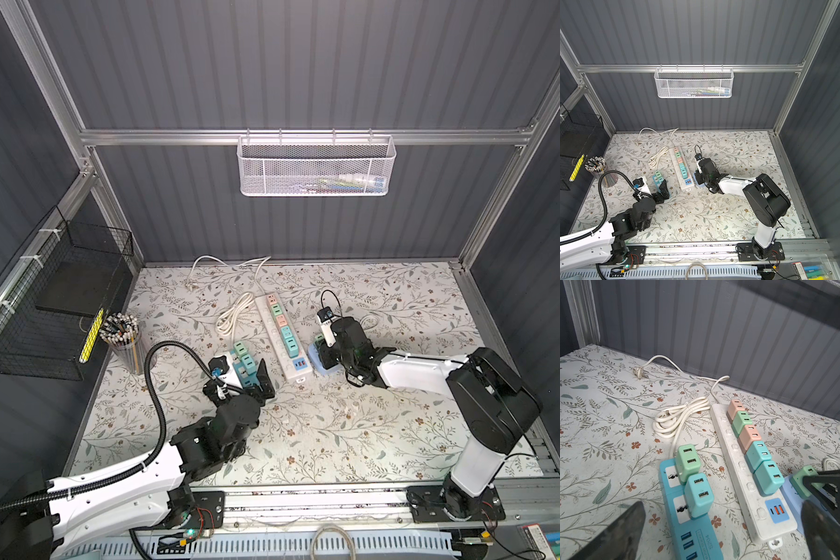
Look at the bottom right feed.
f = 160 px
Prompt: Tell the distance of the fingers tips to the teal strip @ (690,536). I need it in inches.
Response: 5.8 in

